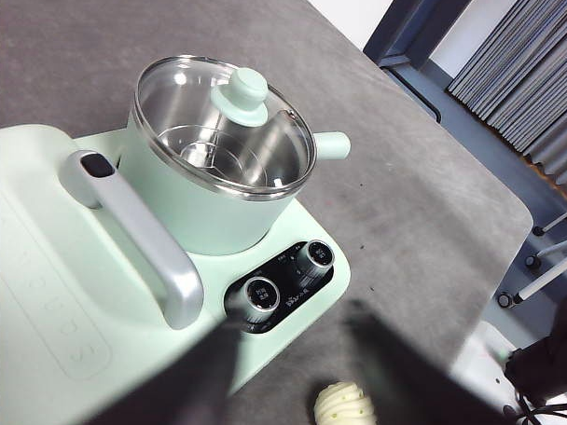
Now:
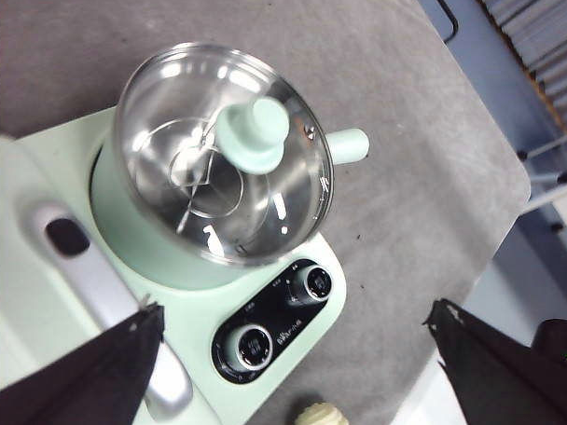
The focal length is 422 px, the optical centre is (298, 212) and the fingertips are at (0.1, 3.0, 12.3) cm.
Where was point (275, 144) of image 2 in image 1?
[259, 102]
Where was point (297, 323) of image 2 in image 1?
[305, 291]
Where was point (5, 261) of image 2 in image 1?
[46, 198]
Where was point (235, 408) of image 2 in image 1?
[248, 353]
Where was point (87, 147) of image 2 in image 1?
[112, 153]
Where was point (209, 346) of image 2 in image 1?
[222, 299]
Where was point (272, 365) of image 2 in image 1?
[283, 322]
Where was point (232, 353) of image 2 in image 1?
[242, 299]
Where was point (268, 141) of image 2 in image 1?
[252, 94]
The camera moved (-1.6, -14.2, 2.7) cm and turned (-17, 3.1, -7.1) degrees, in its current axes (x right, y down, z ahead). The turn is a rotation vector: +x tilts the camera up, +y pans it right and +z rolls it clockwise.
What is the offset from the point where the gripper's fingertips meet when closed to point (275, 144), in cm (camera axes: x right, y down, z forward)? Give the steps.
In image 1: (259, 102)
Lens distortion: small
Corrected for the turn = (259, 102) rotated by (17, -3.1, 7.1) degrees = (253, -55)
Disparity in y = -55 - 144 = -199 px
Pixels from centre = -55 - 212 = -267 px
Depth = (focal length · move down - pixels from centre · move ahead) / disparity = (422 · (-14.2) - (-267) · 2.7) / (-199) = (-5992.4 - (-720.9)) / (-199) = -5271.5 / (-199) = 26.5 cm
Right of the camera = (x - centre x) · depth / focal length = (275 - 298) · 26.5 / 422 = -1.4 cm
Down from the camera = (y - centre y) · depth / focal length = (144 - 212) · 26.5 / 422 = -4.3 cm
Offset = (right, down, depth) - fingertips = (-1.4, -4.3, 26.5) - (0.1, 3.0, 12.3) = (-1.5, -7.3, 14.2) cm
Would closing now pinch that exact spot? no
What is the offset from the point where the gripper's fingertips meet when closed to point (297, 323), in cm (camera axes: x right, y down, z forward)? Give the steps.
In image 1: (305, 291)
Lens distortion: small
Corrected for the turn = (305, 291) rotated by (17, -3.1, 7.1) degrees = (280, 164)
Disparity in y = 164 - 323 = -159 px
Pixels from centre = 164 - 212 = -48 px
Depth = (focal length · move down - pixels from centre · move ahead) / disparity = (422 · (-14.2) - (-48) · 2.7) / (-159) = (-5992.4 - (-129.6)) / (-159) = -5862.8 / (-159) = 36.9 cm
Right of the camera = (x - centre x) · depth / focal length = (297 - 298) · 36.9 / 422 = -0.1 cm
Down from the camera = (y - centre y) · depth / focal length = (323 - 212) · 36.9 / 422 = 9.7 cm
Offset = (right, down, depth) - fingertips = (-0.1, 9.7, 36.9) - (0.1, 3.0, 12.3) = (-0.2, 6.7, 24.6) cm
Would closing now pinch that exact spot? no
